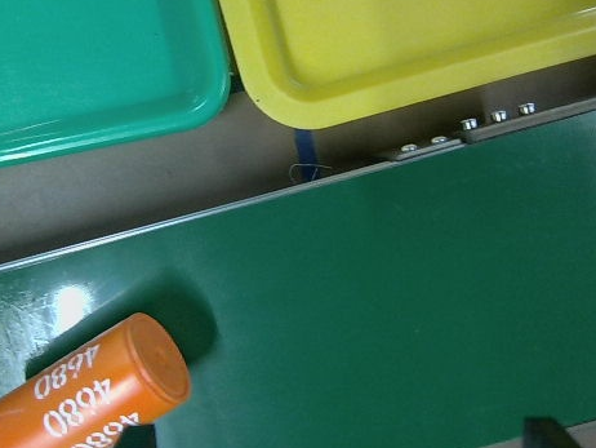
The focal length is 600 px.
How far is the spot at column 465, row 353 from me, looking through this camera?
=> Depth: 29.6 centimeters.
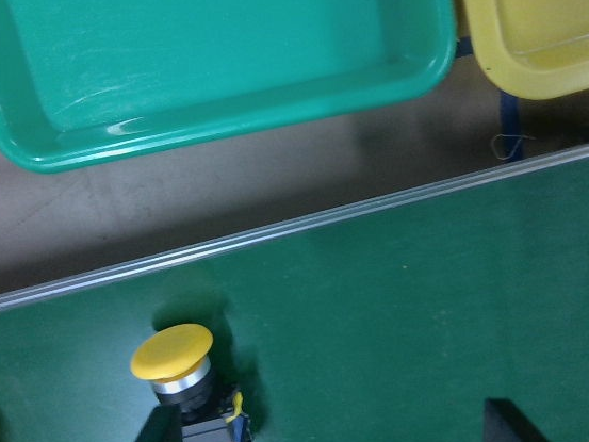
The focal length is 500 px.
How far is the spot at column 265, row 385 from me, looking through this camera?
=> Depth: 25.2 centimeters.
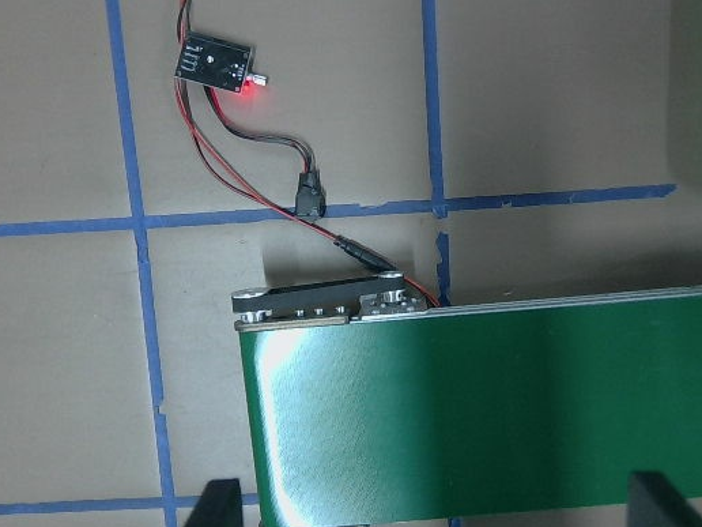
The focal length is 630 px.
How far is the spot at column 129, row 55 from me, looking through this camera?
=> Depth: 49.5 centimeters.
